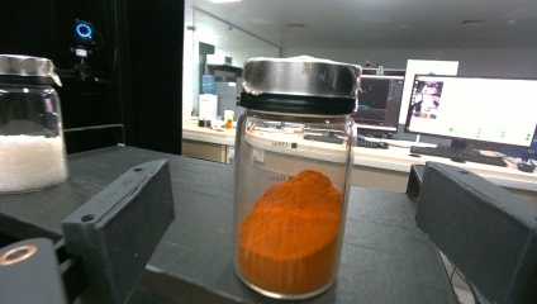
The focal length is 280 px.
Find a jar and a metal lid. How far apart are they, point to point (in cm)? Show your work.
Jar: at (32, 143), depth ≈ 21.6 cm
Metal lid: at (23, 66), depth ≈ 20.5 cm
Offset across the image ≈ 5.8 cm
Depth offset = 21.6 - 20.5 = 1.1 cm
Total distance = √(offset across the image² + depth offset²) = √(5.8² + 1.1²) = 5.9 cm
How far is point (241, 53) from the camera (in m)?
4.98
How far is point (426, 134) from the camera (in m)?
1.72
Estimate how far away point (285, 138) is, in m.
0.12
